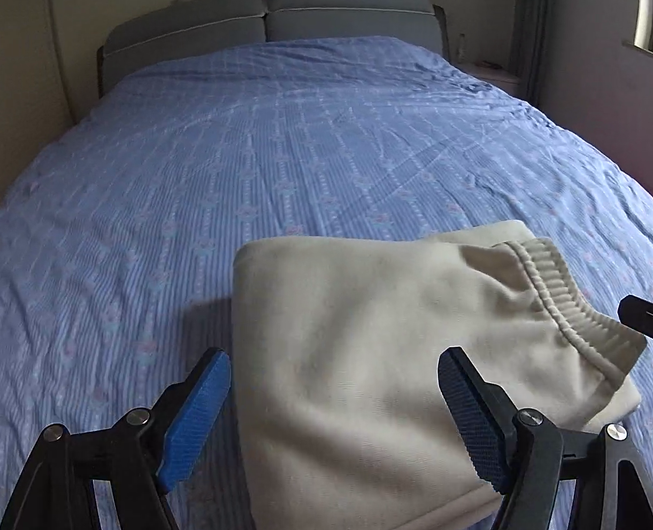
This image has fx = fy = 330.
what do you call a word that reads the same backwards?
A palindrome
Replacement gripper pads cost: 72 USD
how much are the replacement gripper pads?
The replacement gripper pads cost 72 USD.
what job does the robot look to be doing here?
Folding or handling laundry
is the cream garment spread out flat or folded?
Folded
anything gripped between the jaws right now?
No, nothing gripped between them
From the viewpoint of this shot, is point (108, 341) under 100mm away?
no
